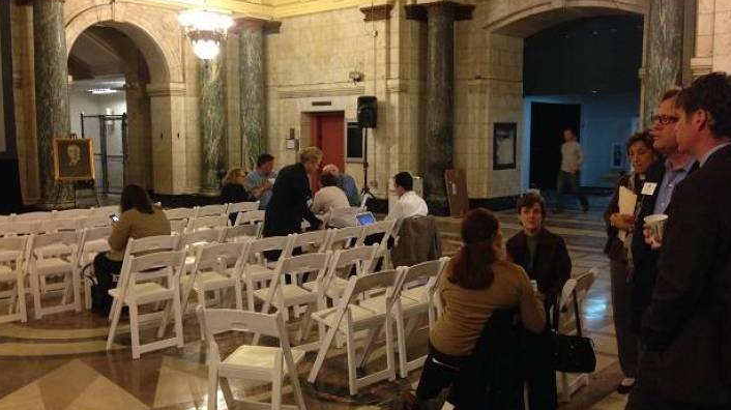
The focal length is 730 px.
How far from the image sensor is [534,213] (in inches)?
160

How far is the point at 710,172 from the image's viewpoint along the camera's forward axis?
1.95 meters

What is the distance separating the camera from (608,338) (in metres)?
5.40

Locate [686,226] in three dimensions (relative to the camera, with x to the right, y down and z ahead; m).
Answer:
(0.86, 0.06, 1.93)

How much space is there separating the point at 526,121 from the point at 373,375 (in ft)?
39.0

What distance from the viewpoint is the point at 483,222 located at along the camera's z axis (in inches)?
128

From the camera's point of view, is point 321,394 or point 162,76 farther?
point 162,76

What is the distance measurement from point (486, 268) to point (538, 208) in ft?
3.40

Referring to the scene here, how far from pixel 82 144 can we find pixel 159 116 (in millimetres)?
2646

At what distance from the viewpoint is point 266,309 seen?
15.8 feet

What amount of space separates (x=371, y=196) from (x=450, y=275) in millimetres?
9223

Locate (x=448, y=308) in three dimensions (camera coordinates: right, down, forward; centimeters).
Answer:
(38, 47, 331)

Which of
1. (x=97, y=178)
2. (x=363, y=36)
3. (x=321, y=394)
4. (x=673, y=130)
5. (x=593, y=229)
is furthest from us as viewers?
(x=97, y=178)

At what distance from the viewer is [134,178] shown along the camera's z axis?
15640 millimetres

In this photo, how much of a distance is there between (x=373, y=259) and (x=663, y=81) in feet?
18.8

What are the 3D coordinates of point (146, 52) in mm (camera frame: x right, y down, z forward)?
(-4184, -2918, 13891)

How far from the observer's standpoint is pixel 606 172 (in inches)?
697

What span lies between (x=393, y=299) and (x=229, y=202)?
482 centimetres

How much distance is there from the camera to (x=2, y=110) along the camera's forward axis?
35.8 ft

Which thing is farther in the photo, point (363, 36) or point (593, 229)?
point (363, 36)

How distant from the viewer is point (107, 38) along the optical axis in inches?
618

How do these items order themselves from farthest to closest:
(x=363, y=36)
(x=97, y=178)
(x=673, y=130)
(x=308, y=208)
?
(x=97, y=178) > (x=363, y=36) > (x=308, y=208) > (x=673, y=130)

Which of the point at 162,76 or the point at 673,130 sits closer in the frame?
the point at 673,130
